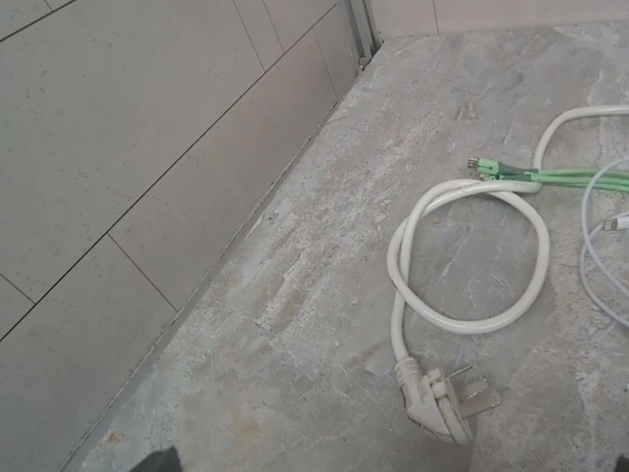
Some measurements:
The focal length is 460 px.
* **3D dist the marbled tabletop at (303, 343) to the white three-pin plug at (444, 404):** 109 mm.
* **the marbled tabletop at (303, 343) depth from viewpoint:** 280 mm.
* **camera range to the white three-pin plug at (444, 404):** 190 mm.
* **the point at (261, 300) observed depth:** 317 mm.
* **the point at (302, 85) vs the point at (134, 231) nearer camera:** The point at (134, 231).
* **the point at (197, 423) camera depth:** 273 mm.
